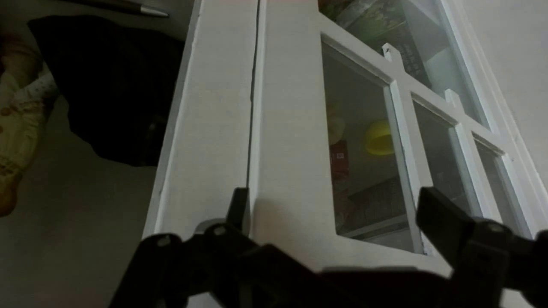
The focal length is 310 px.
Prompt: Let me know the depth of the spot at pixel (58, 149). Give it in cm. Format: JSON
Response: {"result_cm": 51.5}

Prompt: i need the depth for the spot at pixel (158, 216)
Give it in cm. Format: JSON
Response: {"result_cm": 14.3}

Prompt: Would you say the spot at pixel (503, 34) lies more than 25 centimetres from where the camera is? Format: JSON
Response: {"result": true}

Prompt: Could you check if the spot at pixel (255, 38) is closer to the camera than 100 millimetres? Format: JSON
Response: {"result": false}

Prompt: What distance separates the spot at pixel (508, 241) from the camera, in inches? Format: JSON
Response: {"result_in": 4.3}

